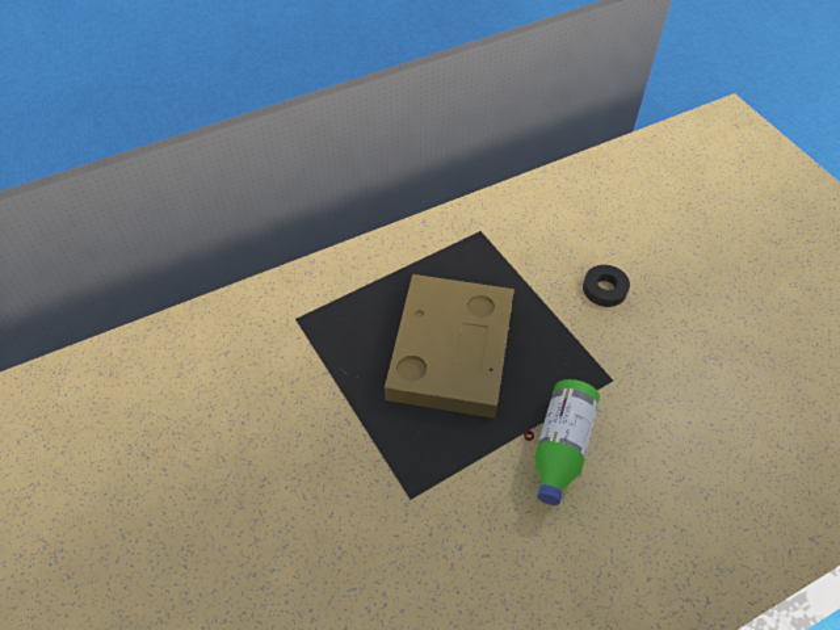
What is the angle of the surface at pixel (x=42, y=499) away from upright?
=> approx. 90°
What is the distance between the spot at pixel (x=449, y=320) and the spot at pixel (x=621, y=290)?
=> approx. 28 centimetres
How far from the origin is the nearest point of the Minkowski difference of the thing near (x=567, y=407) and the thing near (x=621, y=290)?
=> approx. 19 centimetres
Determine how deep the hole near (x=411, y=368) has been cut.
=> approx. 1 centimetre
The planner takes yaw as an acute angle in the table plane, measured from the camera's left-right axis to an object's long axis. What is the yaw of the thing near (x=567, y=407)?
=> approx. 70°
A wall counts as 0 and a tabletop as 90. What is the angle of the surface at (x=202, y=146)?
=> approx. 0°
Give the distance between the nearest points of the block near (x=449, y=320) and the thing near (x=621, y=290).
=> approx. 12 centimetres
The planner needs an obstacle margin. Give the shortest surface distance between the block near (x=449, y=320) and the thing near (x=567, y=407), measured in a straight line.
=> approx. 7 centimetres
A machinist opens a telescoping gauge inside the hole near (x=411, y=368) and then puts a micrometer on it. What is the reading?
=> approx. 4 centimetres
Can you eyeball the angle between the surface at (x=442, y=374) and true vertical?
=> approx. 90°
